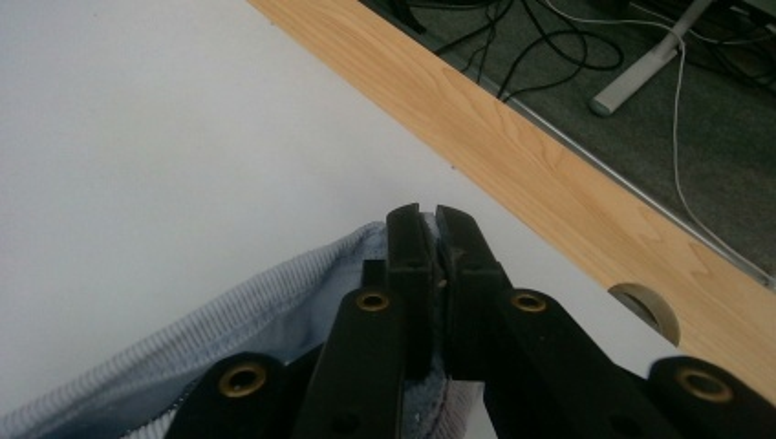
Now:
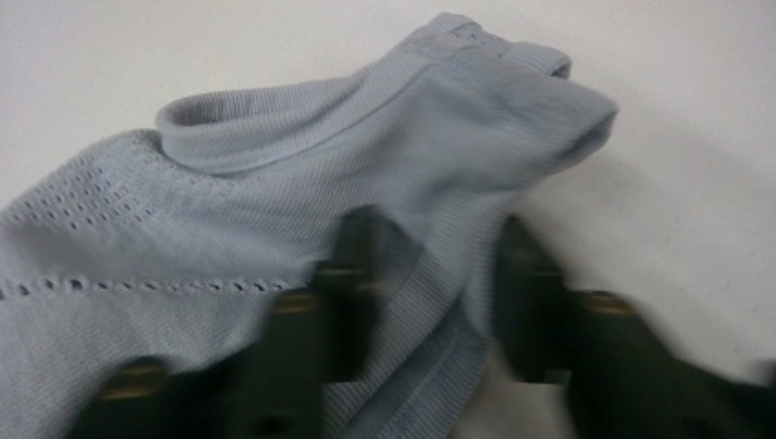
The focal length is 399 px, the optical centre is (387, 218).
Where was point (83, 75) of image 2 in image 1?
[141, 297]
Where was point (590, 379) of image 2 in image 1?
on the gripper
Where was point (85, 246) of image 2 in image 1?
out of view
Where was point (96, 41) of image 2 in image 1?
[152, 265]
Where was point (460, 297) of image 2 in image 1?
out of view
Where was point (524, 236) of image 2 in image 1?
on the gripper
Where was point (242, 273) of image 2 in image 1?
out of view
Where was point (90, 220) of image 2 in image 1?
out of view
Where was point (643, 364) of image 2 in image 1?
on the gripper
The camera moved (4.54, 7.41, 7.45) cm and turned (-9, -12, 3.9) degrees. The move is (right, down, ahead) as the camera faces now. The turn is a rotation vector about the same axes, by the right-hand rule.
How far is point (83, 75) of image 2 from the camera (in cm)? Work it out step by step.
Match in image 1: (141, 297)
Lens distortion: small
Without the rotation = (141, 297) rotated by (9, 12, -3.9) degrees = (251, 241)
Disparity in x = 251 - 83 = 168 px
Pixels from centre = 251 - 387 = -136 px
Depth = (focal length * move right - pixels from centre * move ahead) / disparity = (399 * 4.54 - (-136) * 7.45) / 168 = (1811.46 - (-1013.2)) / 168 = 2824.66 / 168 = 16.8 cm
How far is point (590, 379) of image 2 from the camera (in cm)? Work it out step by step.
Match in image 1: it moves with the camera, so can't triangulate
Estimated depth ~ 6.2 cm
